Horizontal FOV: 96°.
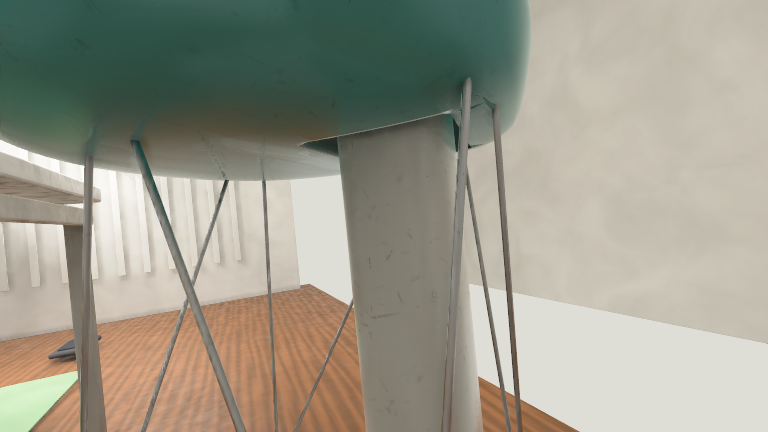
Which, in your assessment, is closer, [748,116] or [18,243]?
[748,116]

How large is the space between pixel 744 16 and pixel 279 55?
2022mm

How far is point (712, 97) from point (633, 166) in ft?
1.344

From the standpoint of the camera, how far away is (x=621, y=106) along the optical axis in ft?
5.943

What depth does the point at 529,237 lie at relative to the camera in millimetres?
2418

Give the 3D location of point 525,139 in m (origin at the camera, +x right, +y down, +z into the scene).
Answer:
(0.962, -0.520, 2.376)

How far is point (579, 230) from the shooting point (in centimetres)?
208.1

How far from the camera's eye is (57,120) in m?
0.229

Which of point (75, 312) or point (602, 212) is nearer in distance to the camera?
point (75, 312)

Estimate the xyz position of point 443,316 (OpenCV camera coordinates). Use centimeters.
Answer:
(5.1, 8.6, 29.9)

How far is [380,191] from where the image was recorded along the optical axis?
0.989 feet

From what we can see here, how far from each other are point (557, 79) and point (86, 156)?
7.787 feet

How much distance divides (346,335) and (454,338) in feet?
6.214

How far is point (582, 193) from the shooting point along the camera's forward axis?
2.044m

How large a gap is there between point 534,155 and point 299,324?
1.919m

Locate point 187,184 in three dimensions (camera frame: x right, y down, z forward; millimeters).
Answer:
(-1776, -285, 3159)

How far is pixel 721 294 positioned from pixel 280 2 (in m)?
2.075

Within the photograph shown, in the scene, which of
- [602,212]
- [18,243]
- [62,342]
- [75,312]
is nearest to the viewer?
[75,312]

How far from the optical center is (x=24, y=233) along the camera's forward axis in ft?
8.867

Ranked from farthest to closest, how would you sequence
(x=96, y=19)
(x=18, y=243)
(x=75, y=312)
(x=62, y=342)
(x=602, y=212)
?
(x=18, y=243) → (x=62, y=342) → (x=602, y=212) → (x=75, y=312) → (x=96, y=19)

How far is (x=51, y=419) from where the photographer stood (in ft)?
4.446

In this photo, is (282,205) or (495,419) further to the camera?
(282,205)

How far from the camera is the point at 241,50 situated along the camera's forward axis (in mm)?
179
